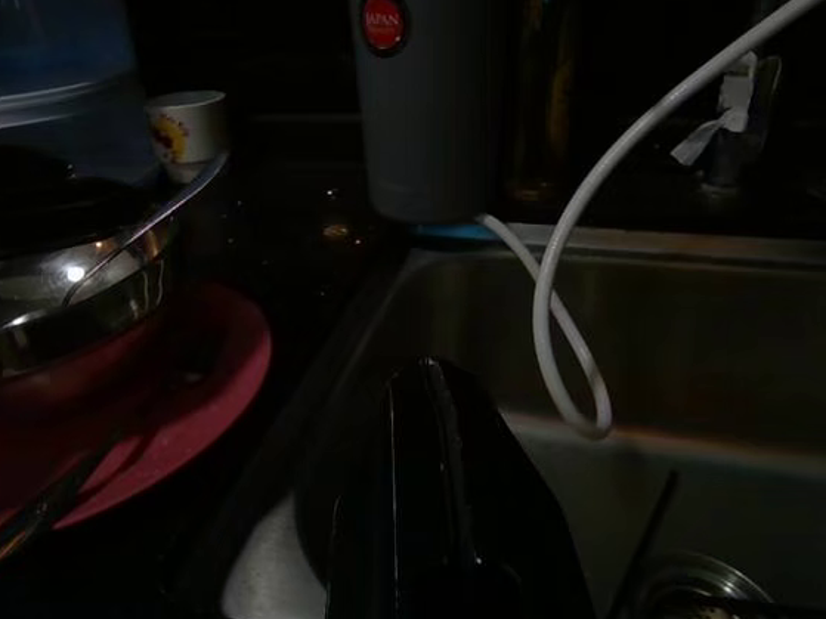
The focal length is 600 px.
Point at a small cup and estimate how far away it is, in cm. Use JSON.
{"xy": [188, 118], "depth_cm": 59.7}
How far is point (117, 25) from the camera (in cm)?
57.1
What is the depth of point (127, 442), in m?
0.28
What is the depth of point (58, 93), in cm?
51.7
